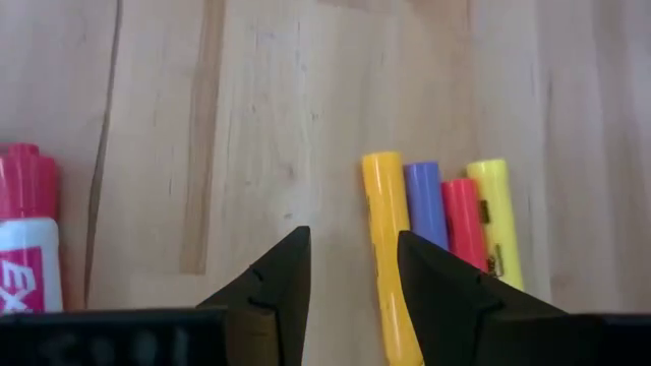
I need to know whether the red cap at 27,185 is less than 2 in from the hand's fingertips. No
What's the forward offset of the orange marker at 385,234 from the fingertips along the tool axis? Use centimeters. Approximately 3 cm.
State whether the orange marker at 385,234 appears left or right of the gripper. I'd say right.
